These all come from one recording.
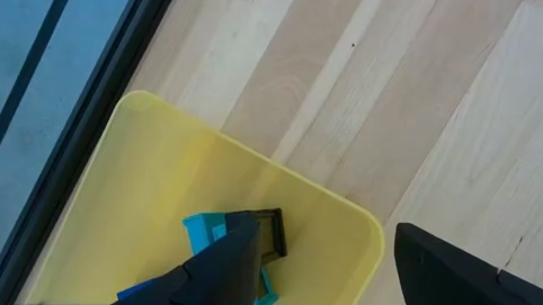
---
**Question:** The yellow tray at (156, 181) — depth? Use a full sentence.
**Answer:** The distance from the camera to the yellow tray at (156, 181) is 30.2 cm.

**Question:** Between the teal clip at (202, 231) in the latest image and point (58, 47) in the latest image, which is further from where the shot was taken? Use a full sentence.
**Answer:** Measured from the camera, the farther of point (58, 47) in the latest image and the teal clip at (202, 231) in the latest image is point (58, 47) in the latest image.

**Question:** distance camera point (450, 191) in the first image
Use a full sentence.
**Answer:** The estimated depth of point (450, 191) in the first image from the camera is 22.8 cm.

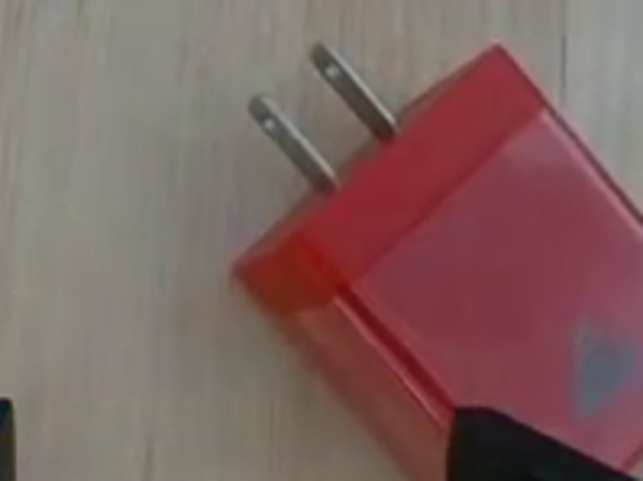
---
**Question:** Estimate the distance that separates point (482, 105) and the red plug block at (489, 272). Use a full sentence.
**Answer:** Between point (482, 105) and the red plug block at (489, 272), the distance is 2.3 cm.

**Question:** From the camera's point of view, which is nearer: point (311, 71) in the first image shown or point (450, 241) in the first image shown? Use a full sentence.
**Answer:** Of point (311, 71) in the first image shown and point (450, 241) in the first image shown, the camera is closer to point (450, 241) in the first image shown.

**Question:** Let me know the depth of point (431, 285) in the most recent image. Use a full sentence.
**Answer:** Along the camera's viewing axis, point (431, 285) in the most recent image is 14.1 cm out.

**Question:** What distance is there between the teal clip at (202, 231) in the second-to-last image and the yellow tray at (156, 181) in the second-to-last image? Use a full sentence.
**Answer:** From the teal clip at (202, 231) in the second-to-last image to the yellow tray at (156, 181) in the second-to-last image it is 8.1 cm.

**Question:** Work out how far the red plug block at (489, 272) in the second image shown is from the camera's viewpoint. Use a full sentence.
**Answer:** The red plug block at (489, 272) in the second image shown has a depth from the camera of 14.5 cm.

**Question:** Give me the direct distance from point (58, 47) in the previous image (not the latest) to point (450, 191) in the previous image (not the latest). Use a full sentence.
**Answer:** Taking depth into account, point (58, 47) in the previous image (not the latest) and point (450, 191) in the previous image (not the latest) are 169.0 cm apart.

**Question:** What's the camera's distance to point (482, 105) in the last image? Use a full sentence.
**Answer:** The depth of point (482, 105) in the last image is 14.9 cm.

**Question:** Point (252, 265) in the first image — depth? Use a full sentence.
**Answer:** The estimated depth of point (252, 265) in the first image from the camera is 9.1 cm.

